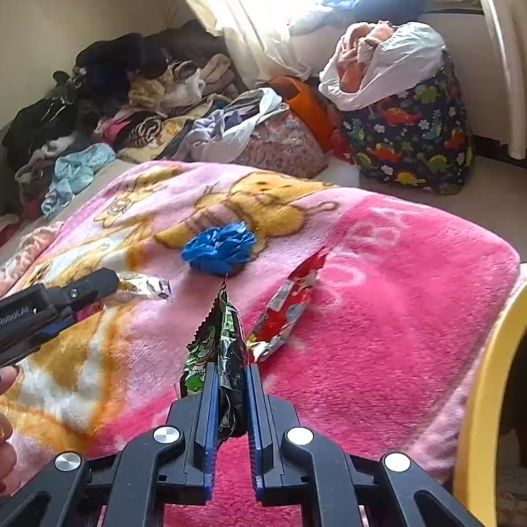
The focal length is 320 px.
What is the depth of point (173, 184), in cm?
57.5
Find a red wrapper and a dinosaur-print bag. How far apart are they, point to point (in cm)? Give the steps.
Red wrapper: at (273, 327), depth ≈ 22.8 cm
Dinosaur-print bag: at (413, 138), depth ≈ 82.8 cm
Difference across the image ≈ 78.3 cm
Depth difference = 82.8 − 22.8 = 60.0 cm
Straight-line distance = √(difference across the image² + depth difference²) = √(78.3² + 60.0²) = 98.6 cm
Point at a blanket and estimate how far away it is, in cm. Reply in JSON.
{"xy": [413, 288], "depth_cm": 21.0}
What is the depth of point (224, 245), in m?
0.304
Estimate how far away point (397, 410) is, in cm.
16.3
